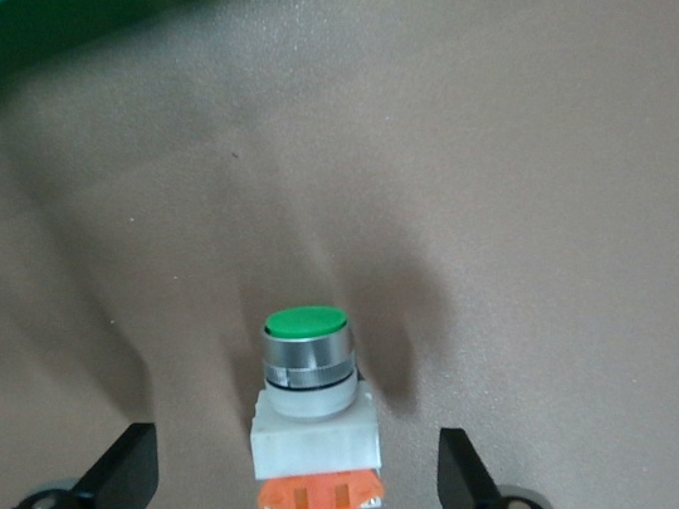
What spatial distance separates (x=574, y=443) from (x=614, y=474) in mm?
21

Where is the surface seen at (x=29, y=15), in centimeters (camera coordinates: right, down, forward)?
(-8.5, -6.6, 13.4)

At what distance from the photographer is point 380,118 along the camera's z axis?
0.483ft

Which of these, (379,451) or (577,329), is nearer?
(379,451)

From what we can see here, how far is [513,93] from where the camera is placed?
14.9 cm

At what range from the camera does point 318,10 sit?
0.461ft

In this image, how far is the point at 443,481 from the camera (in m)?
0.14

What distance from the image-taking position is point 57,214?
5.71 inches

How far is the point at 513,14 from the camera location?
145mm

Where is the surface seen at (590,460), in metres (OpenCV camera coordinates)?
(0.090, 0.074, 0.173)

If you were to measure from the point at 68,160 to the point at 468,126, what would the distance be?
120 mm

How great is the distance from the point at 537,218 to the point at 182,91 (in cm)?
11.5

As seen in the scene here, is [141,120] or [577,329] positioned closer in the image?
[141,120]

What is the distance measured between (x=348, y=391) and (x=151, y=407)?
2.71 inches

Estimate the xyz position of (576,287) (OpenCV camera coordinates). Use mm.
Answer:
(78, 11, 161)

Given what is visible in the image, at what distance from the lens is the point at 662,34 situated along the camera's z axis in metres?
0.15

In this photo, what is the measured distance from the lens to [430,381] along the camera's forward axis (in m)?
0.16

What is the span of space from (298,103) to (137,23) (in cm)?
5.0

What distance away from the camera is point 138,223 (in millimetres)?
147

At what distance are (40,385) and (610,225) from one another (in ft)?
0.63

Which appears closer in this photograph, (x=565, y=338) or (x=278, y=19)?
(x=278, y=19)
